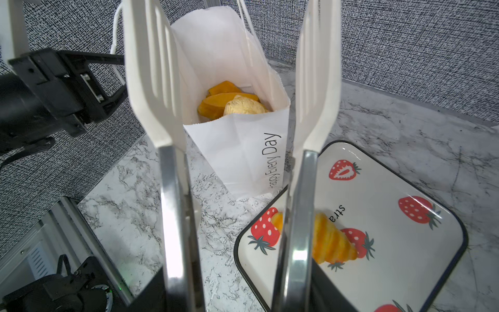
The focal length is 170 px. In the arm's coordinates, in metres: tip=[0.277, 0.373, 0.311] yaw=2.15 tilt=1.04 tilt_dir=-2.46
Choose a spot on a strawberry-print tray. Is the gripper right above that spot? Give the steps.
Strawberry-print tray: at (378, 256)
Spot straight below the gripper: (273, 266)
Gap right in the picture ≈ 0.190 m
Gap up in the picture ≈ 0.014 m
Picture right, in the arm's axes = (cos(yaw), sin(yaw)) = (cos(2.15), sin(2.15)) = (-0.547, 0.837)
Picture up, in the arm's axes = (-sin(yaw), cos(yaw)) = (-0.837, -0.547)
Move = gap right × picture right + gap up × picture up = 0.190 × (-0.547, 0.837) + 0.014 × (-0.837, -0.547) = (-0.116, 0.151) m
New position = tip + move = (0.277, 0.373) + (-0.116, 0.151) = (0.161, 0.524) m
Length of the move = √((-0.116)² + 0.151²) = 0.190 m
Lined up (within 0.02 m)? 0.190 ≥ 0.02, so no
